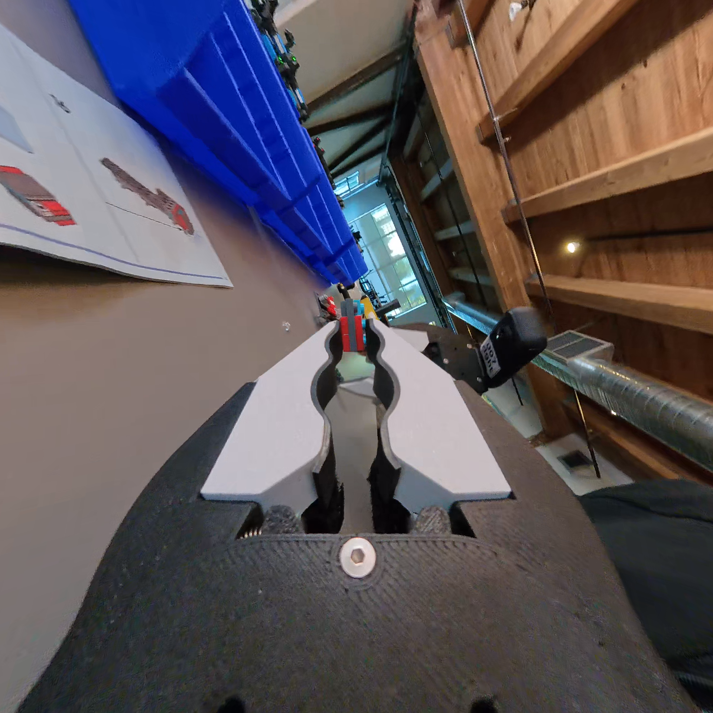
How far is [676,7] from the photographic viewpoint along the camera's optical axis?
1.982 metres

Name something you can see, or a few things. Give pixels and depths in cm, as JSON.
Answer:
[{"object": "tan table", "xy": [115, 385], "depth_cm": 11.8}]

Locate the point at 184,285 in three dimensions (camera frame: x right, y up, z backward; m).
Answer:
(-0.109, 0.045, -0.189)

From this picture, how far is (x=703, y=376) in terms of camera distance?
9.887 ft

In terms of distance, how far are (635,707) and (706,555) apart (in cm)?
35.7

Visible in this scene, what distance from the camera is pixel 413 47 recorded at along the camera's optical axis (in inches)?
170.20

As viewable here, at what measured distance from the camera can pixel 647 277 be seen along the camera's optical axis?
10.085ft

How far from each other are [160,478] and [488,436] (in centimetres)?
7.9

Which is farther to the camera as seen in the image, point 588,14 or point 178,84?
point 588,14

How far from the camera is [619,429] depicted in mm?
4234

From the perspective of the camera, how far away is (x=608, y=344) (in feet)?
10.330

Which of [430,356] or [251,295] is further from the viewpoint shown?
[430,356]

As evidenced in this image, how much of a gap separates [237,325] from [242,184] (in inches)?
7.47

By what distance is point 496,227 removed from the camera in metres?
4.685

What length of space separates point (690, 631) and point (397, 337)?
1.021 ft

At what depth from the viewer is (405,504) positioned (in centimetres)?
7.6

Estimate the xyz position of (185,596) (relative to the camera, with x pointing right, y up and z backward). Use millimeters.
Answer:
(-26, -37, -46)

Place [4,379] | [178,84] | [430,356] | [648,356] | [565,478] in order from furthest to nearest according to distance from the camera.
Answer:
[565,478], [648,356], [430,356], [178,84], [4,379]
